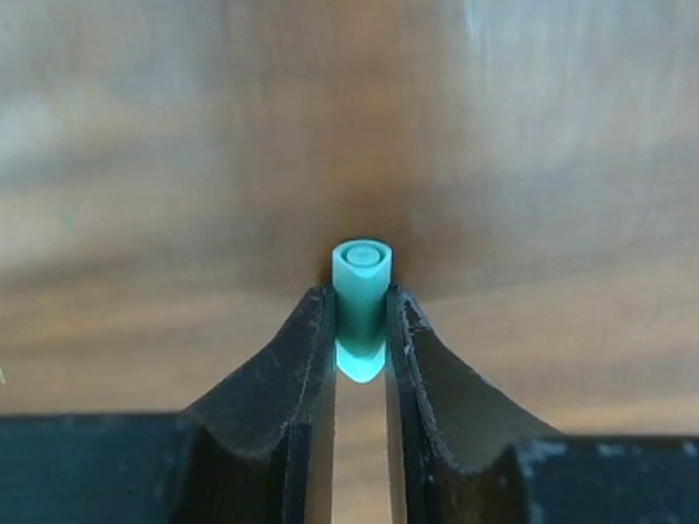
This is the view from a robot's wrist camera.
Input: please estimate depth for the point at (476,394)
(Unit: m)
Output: 0.088 m
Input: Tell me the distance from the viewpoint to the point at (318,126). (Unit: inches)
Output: 5.1 in
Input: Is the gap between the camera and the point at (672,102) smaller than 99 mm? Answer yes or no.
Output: no
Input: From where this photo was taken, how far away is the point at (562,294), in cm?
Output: 15.6 cm
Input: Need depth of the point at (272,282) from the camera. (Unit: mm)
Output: 153 mm
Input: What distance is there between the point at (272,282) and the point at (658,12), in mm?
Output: 95 mm
